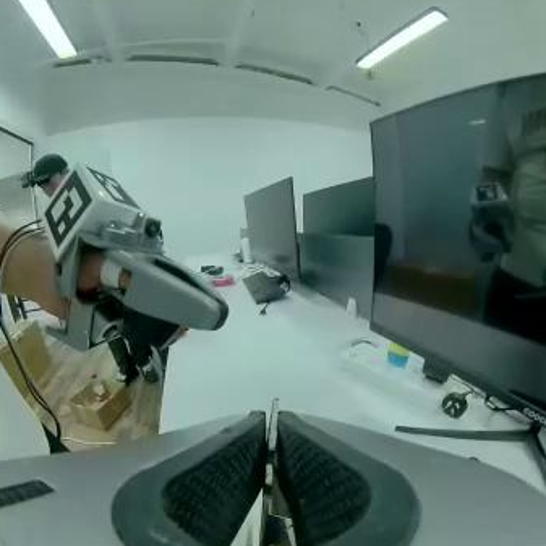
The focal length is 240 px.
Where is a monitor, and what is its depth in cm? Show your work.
Position in the image: (269, 206)
Endpoints: (268, 187), (275, 269)
Size in the image = sqrt((275 - 268)^2 + (269 - 187)^2) = 82 px
Physical size: about 35.8 cm
Depth = focal length * physical size / size in the image = 240 * 35.8 / 82 = 104.8 cm
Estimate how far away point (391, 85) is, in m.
3.054
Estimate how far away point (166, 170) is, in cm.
274.8
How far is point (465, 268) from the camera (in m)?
0.258
